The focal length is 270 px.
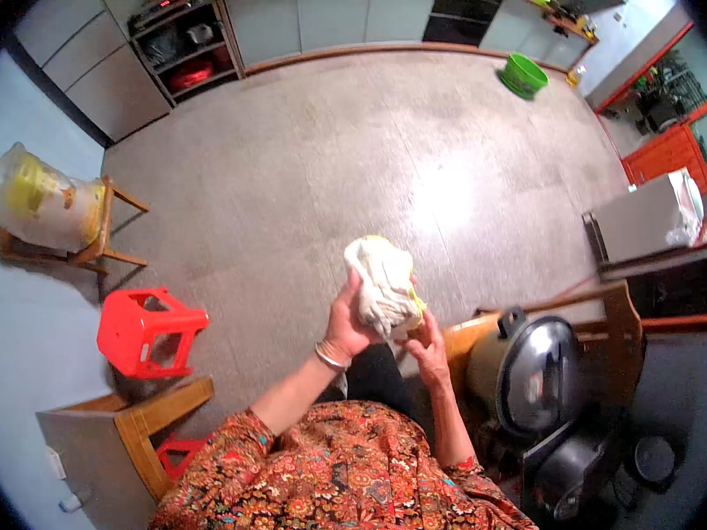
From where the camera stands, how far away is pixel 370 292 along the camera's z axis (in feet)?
1.203

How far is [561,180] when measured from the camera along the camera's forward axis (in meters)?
1.533

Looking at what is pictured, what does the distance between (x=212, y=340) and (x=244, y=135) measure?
125.9 cm

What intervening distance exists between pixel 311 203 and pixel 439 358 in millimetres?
1146

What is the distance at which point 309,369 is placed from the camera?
0.366 m

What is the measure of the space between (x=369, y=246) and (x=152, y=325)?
0.981 m

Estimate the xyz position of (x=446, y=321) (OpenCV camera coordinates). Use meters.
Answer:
(0.492, 0.298, 1.373)

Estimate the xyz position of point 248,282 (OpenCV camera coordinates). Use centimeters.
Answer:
(-53.7, 9.0, 132.3)

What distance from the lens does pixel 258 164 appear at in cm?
144.8

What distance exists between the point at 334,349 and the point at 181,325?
103.8cm

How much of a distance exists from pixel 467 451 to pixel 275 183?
145.4 cm

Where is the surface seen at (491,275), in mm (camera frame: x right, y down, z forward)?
(777, 57, 1400)

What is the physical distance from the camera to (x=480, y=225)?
4.771 ft

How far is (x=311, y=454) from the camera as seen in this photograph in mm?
227

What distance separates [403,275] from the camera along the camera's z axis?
1.301 feet

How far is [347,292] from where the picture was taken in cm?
36.8

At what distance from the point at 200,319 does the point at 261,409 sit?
1078mm

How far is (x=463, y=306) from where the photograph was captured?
4.470ft
